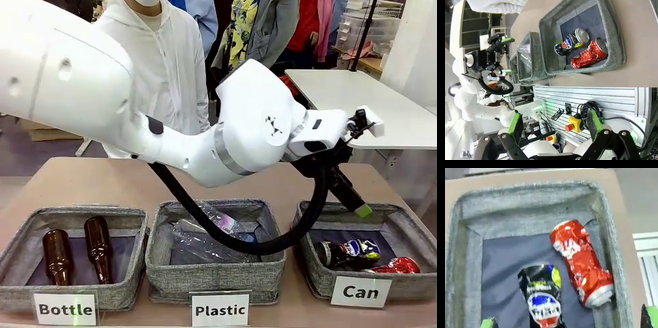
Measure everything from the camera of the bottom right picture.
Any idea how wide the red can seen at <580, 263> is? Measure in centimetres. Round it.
4 centimetres
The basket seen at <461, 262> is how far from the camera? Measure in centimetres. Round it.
36 centimetres
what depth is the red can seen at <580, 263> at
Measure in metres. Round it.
0.35 metres
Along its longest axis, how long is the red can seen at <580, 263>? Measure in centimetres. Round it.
13 centimetres
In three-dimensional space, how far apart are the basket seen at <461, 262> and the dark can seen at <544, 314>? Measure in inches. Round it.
6 inches
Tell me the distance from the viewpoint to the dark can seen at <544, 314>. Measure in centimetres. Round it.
30 centimetres
